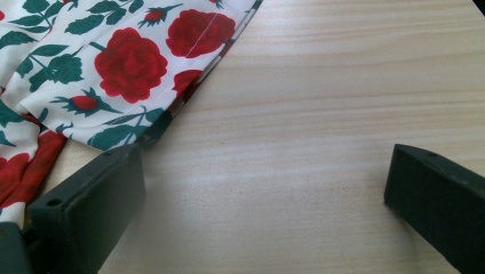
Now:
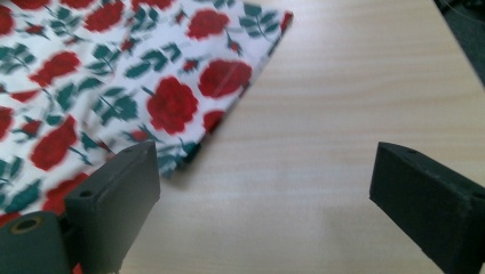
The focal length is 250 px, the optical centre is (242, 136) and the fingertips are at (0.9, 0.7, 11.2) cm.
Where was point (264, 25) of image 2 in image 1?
out of view
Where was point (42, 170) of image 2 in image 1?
out of view
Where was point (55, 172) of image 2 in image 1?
out of view
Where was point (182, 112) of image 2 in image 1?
[145, 74]
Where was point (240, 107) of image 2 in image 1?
[221, 67]
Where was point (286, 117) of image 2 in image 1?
[280, 78]
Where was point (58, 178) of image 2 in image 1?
out of view
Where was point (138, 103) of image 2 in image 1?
[85, 62]
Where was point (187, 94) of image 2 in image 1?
[151, 51]
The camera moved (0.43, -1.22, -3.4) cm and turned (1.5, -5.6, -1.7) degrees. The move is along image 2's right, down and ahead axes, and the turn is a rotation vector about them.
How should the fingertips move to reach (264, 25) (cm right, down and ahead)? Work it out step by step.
Same point in image 1: out of view, so can't triangulate
Estimated depth ≈ 19.5 cm
Right of the camera = (x − centre x) × depth / focal length = (264 − 242) × 19.5 / 250 = 1.7 cm
Down from the camera = (y − centre y) × depth / focal length = (25 − 136) × 19.5 / 250 = -8.7 cm
Offset = (right, down, depth) − fingertips = (1.7, -8.7, 19.5) − (0.9, 0.7, 11.2) = (0.8, -9.4, 8.3) cm
If I closed now, would that point be between the fingertips? no
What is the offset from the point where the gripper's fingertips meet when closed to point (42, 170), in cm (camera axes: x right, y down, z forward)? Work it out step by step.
Same point in image 1: out of view, so can't triangulate
Estimated depth ≈ 14.0 cm
Right of the camera = (x − centre x) × depth / focal length = (42 − 242) × 14.0 / 250 = -11.2 cm
Down from the camera = (y − centre y) × depth / focal length = (170 − 136) × 14.0 / 250 = 1.9 cm
Offset = (right, down, depth) − fingertips = (-11.2, 1.9, 14.0) − (0.9, 0.7, 11.2) = (-12.1, 1.2, 2.8) cm
If I closed now, would that point be between the fingertips? no
